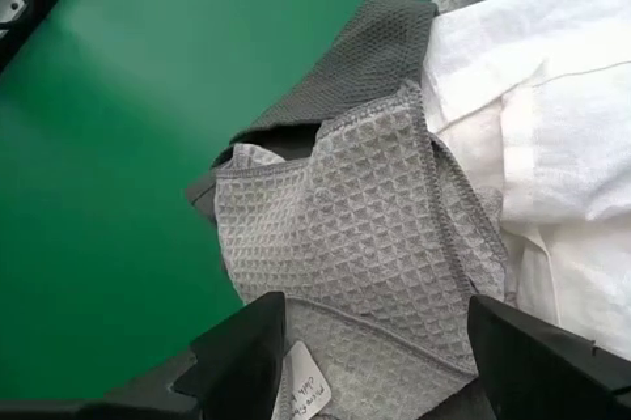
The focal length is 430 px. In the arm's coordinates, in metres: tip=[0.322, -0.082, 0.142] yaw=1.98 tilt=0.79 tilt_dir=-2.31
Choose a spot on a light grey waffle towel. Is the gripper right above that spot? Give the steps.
Light grey waffle towel: pixel (347, 236)
Going straight down, the gripper lands at: (442, 346)
Offset right in the image: about -0.034 m
Offset up in the image: about 0.047 m
Image right, in the arm's axes = (cos(yaw), sin(yaw)) = (cos(1.98), sin(1.98)) = (-0.398, 0.917)
Image up, in the arm's axes = (-sin(yaw), cos(yaw)) = (-0.917, -0.398)
Move = offset right * image right + offset up * image up = -0.034 * (-0.398, 0.917) + 0.047 * (-0.917, -0.398) = (-0.030, -0.050) m
New position = tip + move = (0.322, -0.082) + (-0.030, -0.050) = (0.292, -0.132) m
Distance to move = sqrt((-0.030)^2 + (-0.050)^2) = 0.058 m
Lined up (within 0.02 m)? 0.058 >= 0.02, so no
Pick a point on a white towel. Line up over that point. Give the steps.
White towel: pixel (596, 157)
Going straight down, the gripper lands at: (442, 346)
Offset right in the image: about 0.070 m
Offset up in the image: about 0.069 m
Image right, in the arm's axes = (cos(yaw), sin(yaw)) = (cos(1.98), sin(1.98)) = (-0.398, 0.917)
Image up, in the arm's axes = (-sin(yaw), cos(yaw)) = (-0.917, -0.398)
Move = offset right * image right + offset up * image up = 0.070 * (-0.398, 0.917) + 0.069 * (-0.917, -0.398) = (-0.091, 0.037) m
New position = tip + move = (0.322, -0.082) + (-0.091, 0.037) = (0.231, -0.045) m
Distance to move = sqrt((-0.091)^2 + 0.037^2) = 0.098 m
Lined up before the move (within 0.02 m)? 0.098 >= 0.02, so no
